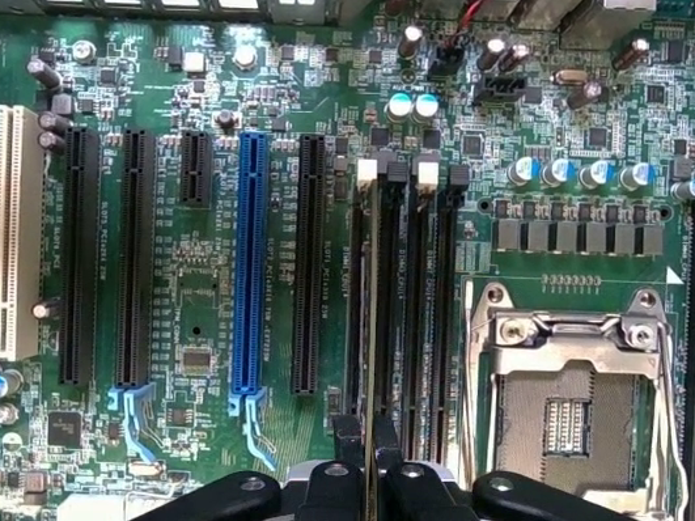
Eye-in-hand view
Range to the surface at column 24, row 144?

168 mm

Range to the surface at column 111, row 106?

184 mm

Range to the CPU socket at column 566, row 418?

186 mm

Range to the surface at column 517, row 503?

97 mm

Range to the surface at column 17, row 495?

176 mm

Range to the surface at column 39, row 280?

178 mm

